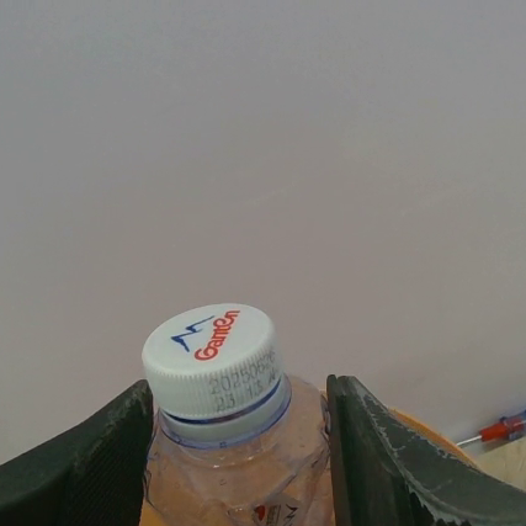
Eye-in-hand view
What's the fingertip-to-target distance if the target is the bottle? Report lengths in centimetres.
2.7 centimetres
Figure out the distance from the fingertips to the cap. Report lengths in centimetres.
2.8 centimetres
